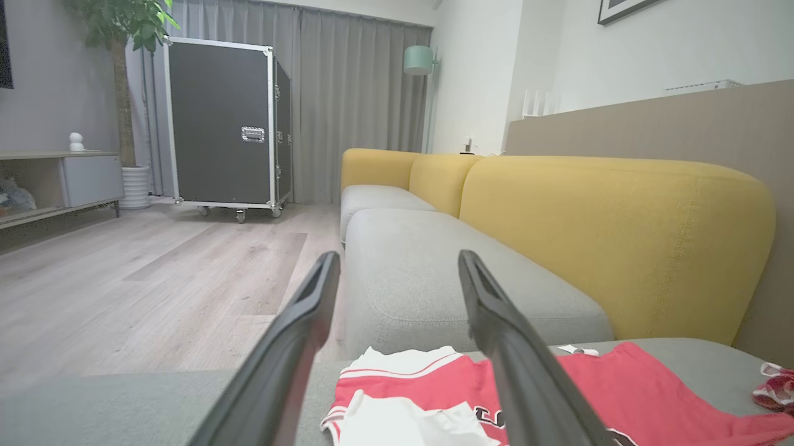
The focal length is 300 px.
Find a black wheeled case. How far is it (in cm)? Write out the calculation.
Location: (224, 124)
Opposite edges: (219, 207), (235, 43)
Size in pixels = √((235 − 219)² + (207 − 43)²) = 165 px
Real size ≈ 117.4 cm
Distance from the camera = focal length × real size / size in pixels = 300 × 117.4 / 165 = 213.5 cm
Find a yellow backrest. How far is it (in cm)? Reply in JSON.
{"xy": [620, 235], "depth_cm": 70.2}
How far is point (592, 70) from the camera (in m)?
1.50
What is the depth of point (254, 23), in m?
2.98
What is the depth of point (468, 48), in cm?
233.2
